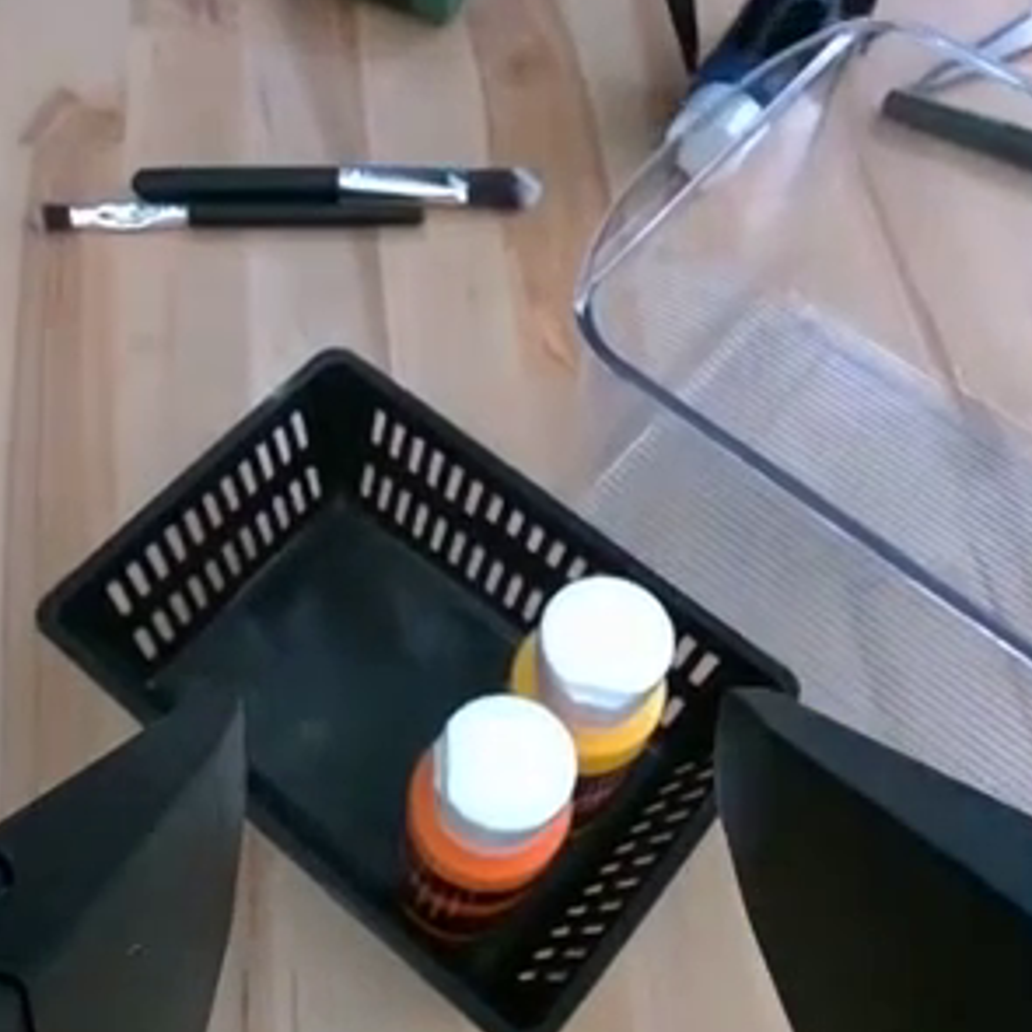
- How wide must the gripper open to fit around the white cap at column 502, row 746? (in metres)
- Looks like 0.027 metres.
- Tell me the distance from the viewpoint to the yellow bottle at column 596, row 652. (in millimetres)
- Depth: 226 millimetres.
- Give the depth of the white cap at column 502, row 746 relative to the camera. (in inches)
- Close to 8.5 inches.
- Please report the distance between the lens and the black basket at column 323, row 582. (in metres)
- Looks like 0.340 metres.
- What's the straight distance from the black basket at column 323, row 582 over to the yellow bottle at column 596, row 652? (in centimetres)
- I'd say 13.0 centimetres.
